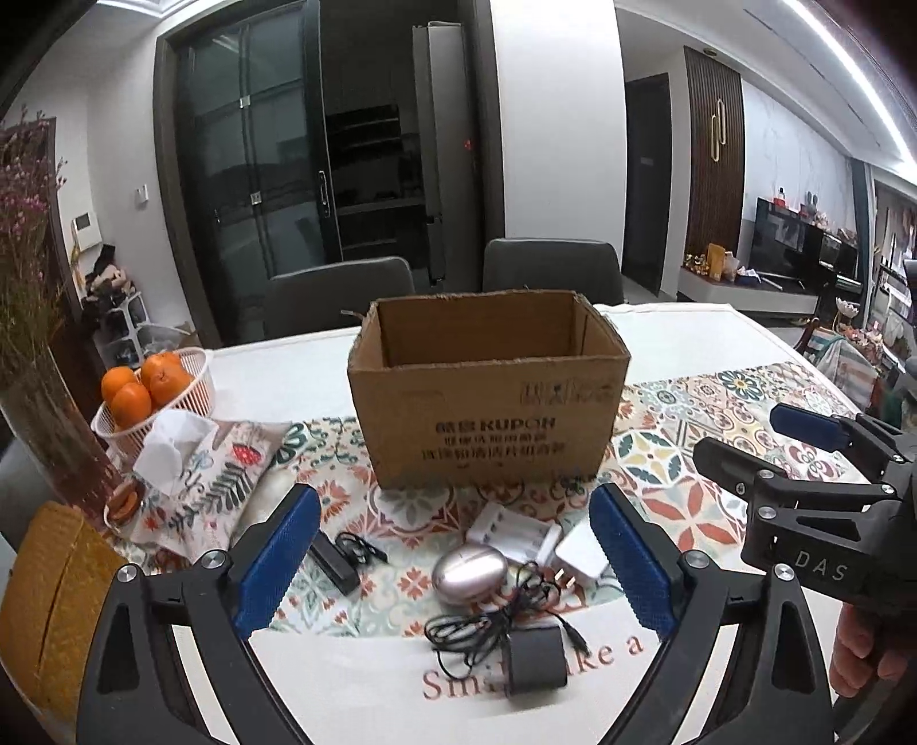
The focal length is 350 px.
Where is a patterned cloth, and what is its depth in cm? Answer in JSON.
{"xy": [660, 423], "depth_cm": 40.3}
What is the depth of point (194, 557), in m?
0.232
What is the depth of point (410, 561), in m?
0.284
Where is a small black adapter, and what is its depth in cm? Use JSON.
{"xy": [533, 653], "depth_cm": 18.6}
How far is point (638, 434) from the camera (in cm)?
39.3
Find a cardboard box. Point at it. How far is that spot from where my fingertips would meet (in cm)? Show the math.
Where the fingertips would meet: at (453, 481), depth ≈ 13.1 cm
Cardboard box: at (498, 386), depth ≈ 27.0 cm
Forward = object depth - fingertip depth = 27.0 - 13.1 = 13.9 cm
Right of the fingertips ≈ 3.4 cm
Down from the fingertips ≈ -3.7 cm
Total distance = √(forward² + right² + down²) = √(13.9² + 3.4² + (-3.7)²) = 14.8 cm
